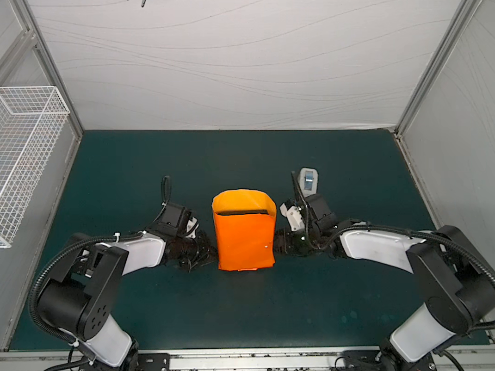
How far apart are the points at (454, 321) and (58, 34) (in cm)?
112.3
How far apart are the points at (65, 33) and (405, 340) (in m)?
1.123
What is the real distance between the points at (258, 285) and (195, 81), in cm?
65.5
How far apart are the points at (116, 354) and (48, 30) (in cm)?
86.8
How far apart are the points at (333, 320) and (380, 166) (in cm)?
55.2
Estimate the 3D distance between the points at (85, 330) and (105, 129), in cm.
98.7
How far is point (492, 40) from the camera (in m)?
0.862
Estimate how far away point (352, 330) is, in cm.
82.3
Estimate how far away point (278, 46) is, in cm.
100.8
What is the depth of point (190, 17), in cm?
94.7
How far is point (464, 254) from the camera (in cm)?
45.9
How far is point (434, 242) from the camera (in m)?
0.527
